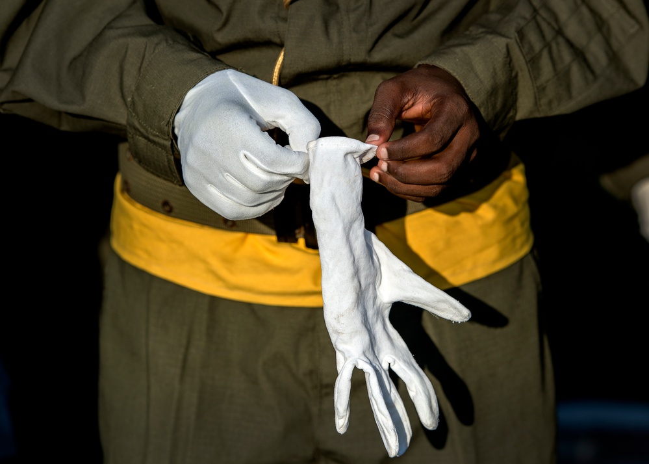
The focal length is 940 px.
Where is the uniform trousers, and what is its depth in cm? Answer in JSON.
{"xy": [291, 377], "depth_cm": 79.9}
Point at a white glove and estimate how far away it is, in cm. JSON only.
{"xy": [368, 296], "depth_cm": 68.0}
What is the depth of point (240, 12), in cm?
75.4
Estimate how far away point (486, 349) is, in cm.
82.5
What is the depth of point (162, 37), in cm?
74.3
